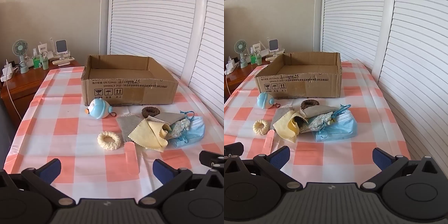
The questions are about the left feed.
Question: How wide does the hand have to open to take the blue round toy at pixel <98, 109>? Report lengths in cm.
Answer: 4.7

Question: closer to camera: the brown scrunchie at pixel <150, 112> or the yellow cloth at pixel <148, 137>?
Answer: yellow cloth

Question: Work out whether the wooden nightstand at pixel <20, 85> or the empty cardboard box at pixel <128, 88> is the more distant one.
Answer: wooden nightstand

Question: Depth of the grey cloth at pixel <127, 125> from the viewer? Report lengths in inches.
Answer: 11.7

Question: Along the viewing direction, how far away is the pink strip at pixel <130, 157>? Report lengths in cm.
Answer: 25.6

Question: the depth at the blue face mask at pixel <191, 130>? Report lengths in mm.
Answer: 275

